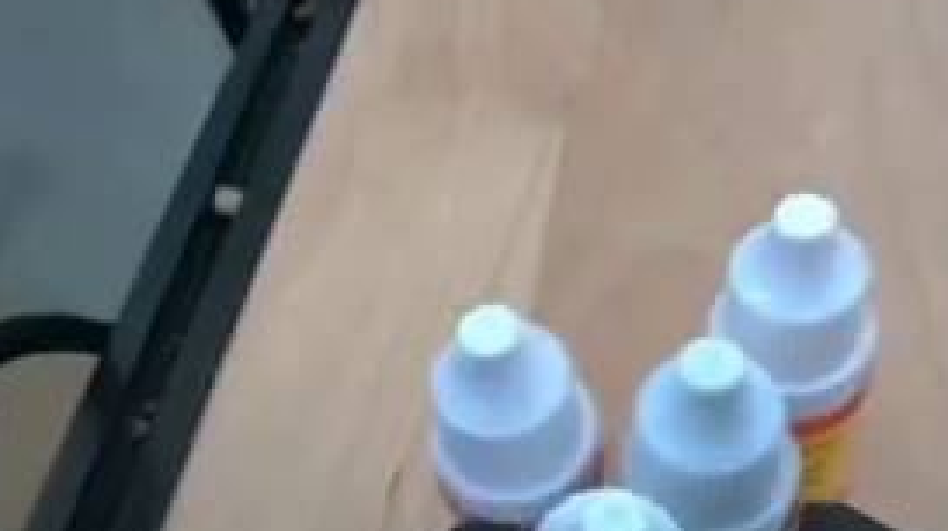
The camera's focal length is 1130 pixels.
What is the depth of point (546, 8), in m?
0.203
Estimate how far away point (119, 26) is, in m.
1.487
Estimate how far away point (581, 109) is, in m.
0.188
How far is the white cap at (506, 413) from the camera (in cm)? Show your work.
True span ≈ 1.6 cm
Edges: (435, 413), (595, 413)
Span in pixels = 595 - 435 = 160 px
Depth = focal length · true span / span in pixels = 1130 · 1.6 / 160 = 11.3 cm
